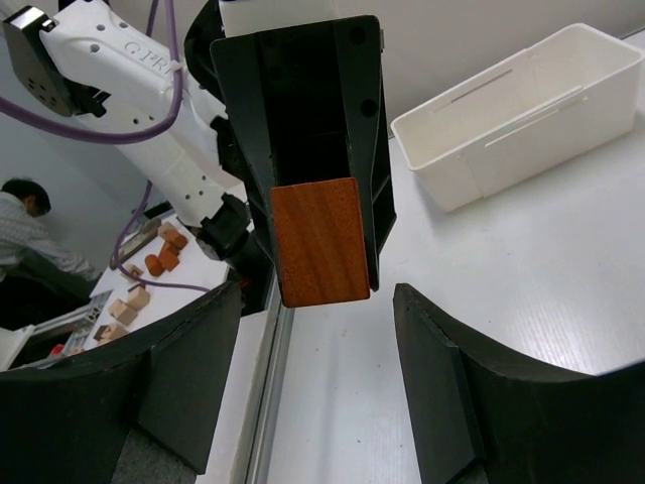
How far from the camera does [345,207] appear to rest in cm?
13.3

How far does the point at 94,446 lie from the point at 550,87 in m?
0.648

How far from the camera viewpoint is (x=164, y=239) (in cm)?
90.4

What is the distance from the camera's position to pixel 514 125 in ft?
1.452

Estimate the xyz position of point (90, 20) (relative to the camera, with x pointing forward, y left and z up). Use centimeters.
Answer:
(34.2, 21.1, 19.1)

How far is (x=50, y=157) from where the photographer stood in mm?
1691

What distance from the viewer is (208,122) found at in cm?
32.5

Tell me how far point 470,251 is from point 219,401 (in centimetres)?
40.6

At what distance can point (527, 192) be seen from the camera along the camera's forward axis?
0.487 meters

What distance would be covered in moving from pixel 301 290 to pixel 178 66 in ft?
0.945

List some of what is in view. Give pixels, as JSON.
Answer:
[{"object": "tray", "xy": [503, 120]}]

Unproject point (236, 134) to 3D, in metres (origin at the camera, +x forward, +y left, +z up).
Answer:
(0.179, 0.043, 0.047)

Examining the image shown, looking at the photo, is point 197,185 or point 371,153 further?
point 197,185

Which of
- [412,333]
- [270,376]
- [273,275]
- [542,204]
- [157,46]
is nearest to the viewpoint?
[412,333]

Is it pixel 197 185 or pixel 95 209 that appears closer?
pixel 197 185

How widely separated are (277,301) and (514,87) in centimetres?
45.9

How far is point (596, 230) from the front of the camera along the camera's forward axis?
1.337 feet

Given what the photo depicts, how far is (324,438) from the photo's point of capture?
414mm
